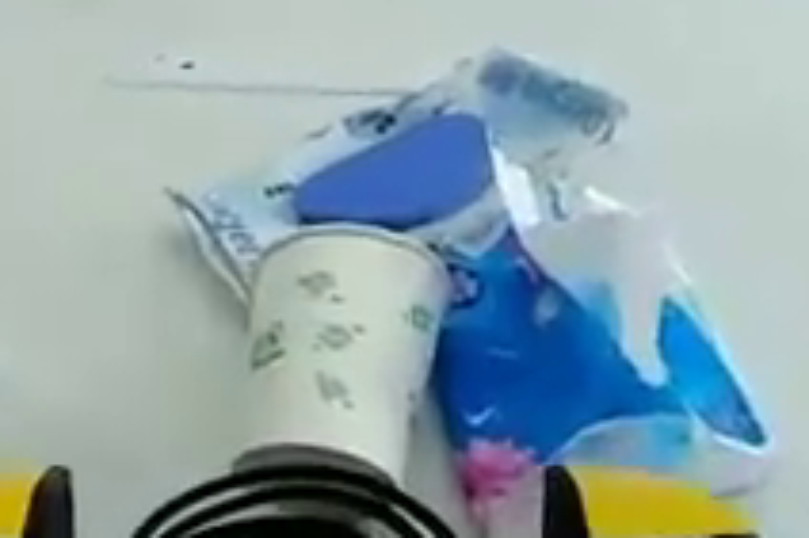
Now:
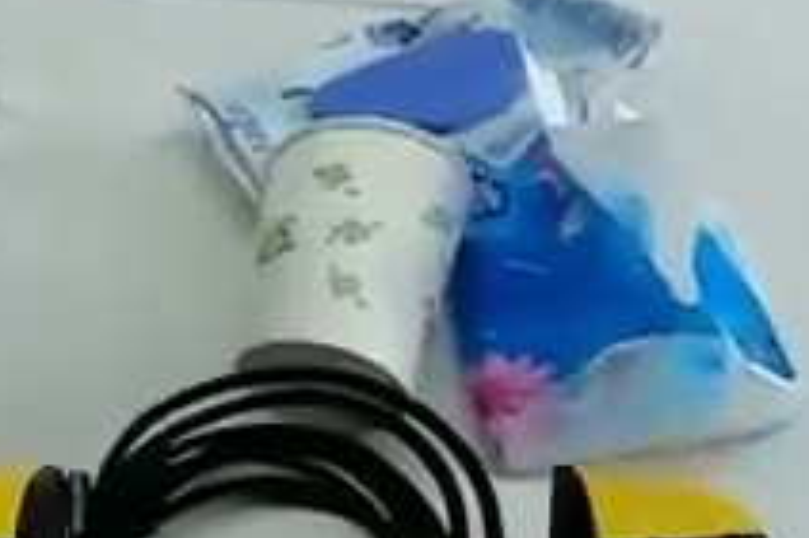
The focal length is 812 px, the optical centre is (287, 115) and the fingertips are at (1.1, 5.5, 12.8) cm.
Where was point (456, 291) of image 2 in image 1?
[437, 381]
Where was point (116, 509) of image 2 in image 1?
out of view
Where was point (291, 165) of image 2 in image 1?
[278, 272]
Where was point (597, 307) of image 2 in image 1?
[570, 391]
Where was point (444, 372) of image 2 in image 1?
[430, 458]
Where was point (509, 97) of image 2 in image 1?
[481, 187]
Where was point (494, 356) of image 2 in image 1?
[478, 440]
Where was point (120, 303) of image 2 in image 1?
[120, 404]
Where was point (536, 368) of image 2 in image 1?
[517, 450]
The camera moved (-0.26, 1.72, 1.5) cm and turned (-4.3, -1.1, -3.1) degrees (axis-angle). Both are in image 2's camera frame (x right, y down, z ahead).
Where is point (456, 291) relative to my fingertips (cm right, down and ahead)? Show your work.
In image 1: (437, 381)
Lens distortion: too large to triangulate
Estimated depth: about 27.8 cm
Right of the camera: about 6.0 cm
Down from the camera: about 6.3 cm
From the fingertips = (right, down, depth) - fingertips = (6.0, 6.3, 27.8) - (1.1, 5.5, 12.8) = (4.9, 0.8, 15.0) cm
Between the fingers? no
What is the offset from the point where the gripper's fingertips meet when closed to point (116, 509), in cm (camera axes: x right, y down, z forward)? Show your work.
In image 1: out of view, so can't triangulate
Estimated depth: about 20.9 cm
Right of the camera: about -4.9 cm
Down from the camera: about 11.3 cm
From the fingertips = (right, down, depth) - fingertips = (-4.9, 11.3, 20.9) - (1.1, 5.5, 12.8) = (-6.0, 5.8, 8.1) cm
Between the fingers? no
